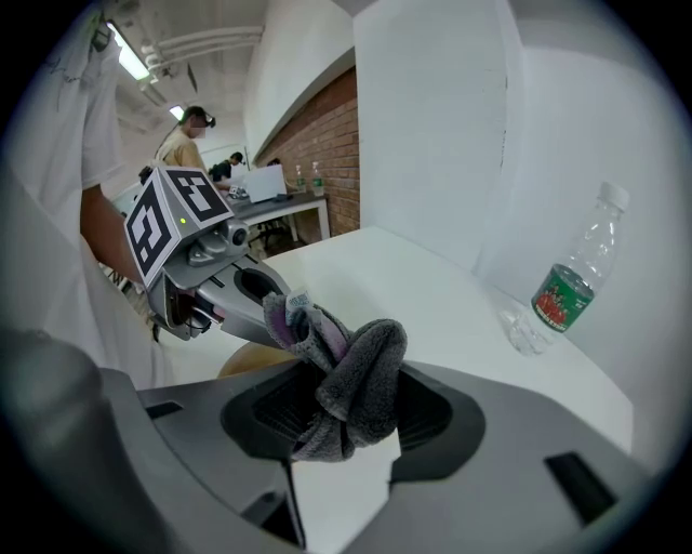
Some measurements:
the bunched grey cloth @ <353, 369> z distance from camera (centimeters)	8.2
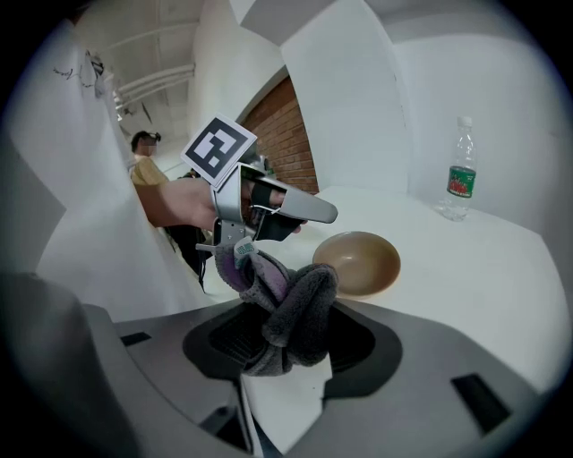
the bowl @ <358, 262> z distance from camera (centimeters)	19.9
